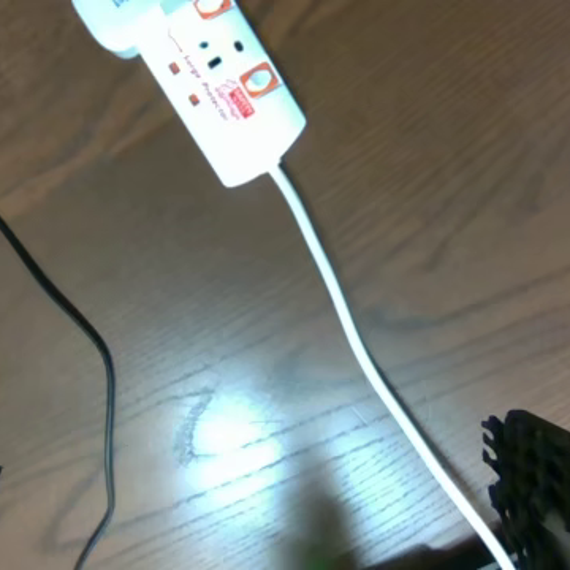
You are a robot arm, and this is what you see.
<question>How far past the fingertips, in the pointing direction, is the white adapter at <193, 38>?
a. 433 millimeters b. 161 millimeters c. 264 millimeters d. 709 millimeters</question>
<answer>c.</answer>
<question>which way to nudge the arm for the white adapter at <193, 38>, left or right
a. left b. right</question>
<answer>a.</answer>
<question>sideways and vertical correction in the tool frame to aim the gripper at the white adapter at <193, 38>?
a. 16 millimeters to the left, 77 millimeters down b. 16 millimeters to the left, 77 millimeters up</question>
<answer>b.</answer>
